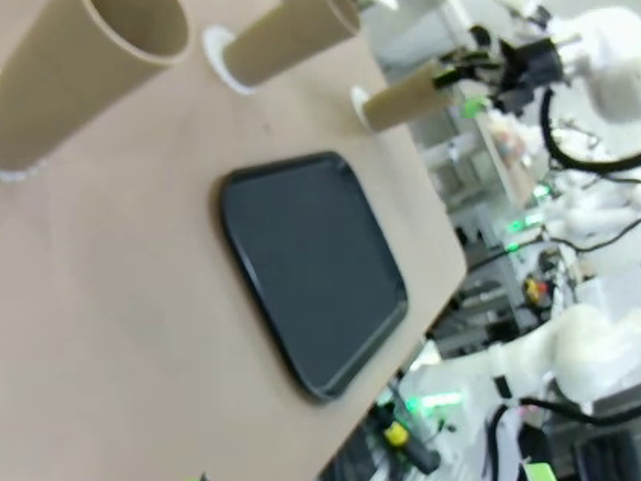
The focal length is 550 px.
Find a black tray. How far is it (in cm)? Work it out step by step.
Pixel: (311, 251)
Endpoints: (271, 165), (364, 363)
Span in the image = sqrt((364 - 271)**2 + (363 - 165)**2) = 219 px
Real span ~ 26.1 cm
Depth = focal length * real span / span in the image = 550 * 26.1 / 219 = 65.5 cm
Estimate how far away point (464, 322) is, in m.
3.052
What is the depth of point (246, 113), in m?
0.632
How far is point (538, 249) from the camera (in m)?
2.466
